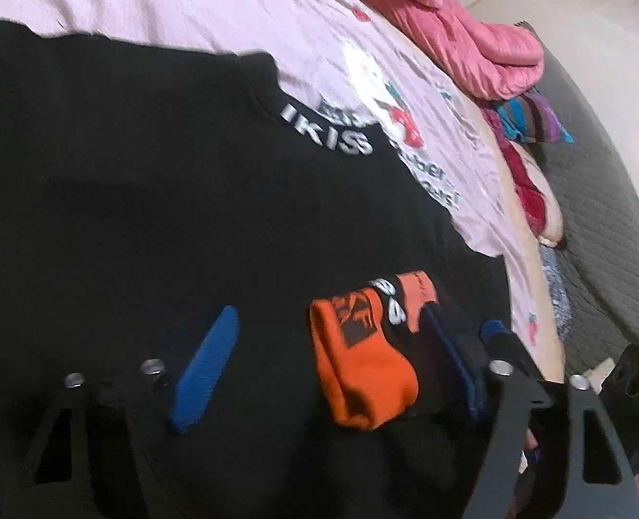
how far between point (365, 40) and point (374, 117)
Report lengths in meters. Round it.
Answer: Just about 0.19 m.
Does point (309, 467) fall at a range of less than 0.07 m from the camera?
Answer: No
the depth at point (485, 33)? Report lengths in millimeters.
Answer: Point (485, 33) sits about 830 mm away.
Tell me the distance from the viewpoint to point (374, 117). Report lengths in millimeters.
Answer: The camera is 289 mm from point (374, 117).
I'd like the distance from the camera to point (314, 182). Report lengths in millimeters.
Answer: About 189 mm.
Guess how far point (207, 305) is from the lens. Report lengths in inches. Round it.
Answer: Estimated at 5 in.
